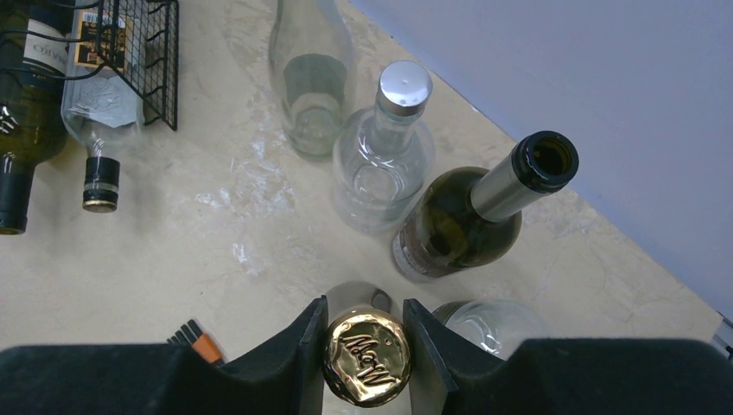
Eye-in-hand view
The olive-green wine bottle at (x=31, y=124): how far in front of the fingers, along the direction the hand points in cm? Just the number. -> 26.0
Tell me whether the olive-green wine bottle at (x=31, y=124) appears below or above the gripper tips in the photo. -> above
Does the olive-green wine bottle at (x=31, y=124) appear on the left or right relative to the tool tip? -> left
